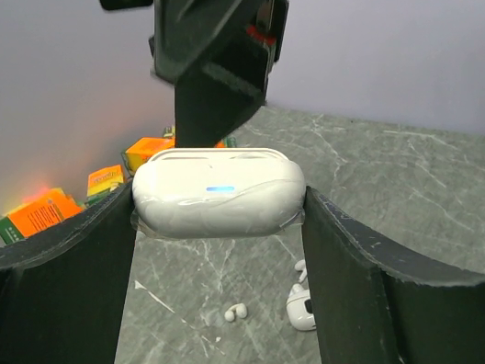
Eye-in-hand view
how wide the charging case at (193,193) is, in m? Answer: 0.034 meters
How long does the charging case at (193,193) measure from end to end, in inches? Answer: 2.5 inches
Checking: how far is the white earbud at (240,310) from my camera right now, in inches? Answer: 17.2 inches
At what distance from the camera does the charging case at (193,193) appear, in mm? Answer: 127 millimeters
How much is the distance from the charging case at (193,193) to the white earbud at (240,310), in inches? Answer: 14.0 inches
